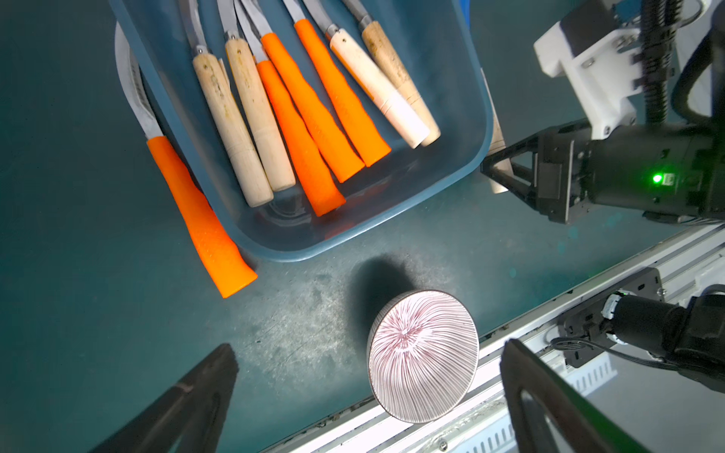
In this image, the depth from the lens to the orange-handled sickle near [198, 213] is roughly 22 cm.
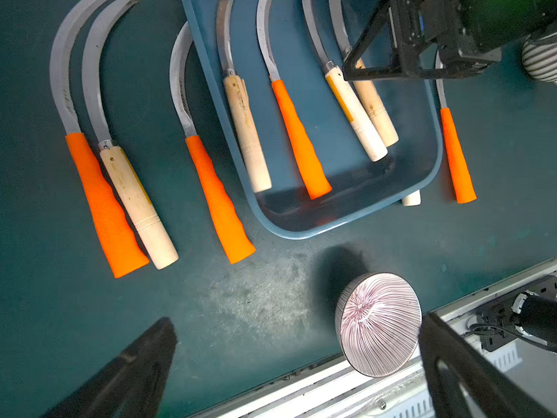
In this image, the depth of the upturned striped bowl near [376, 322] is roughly 32 cm.
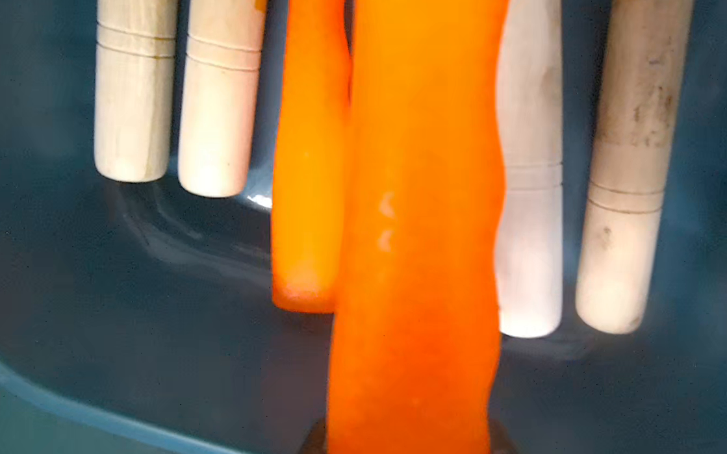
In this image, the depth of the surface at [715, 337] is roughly 13 cm.
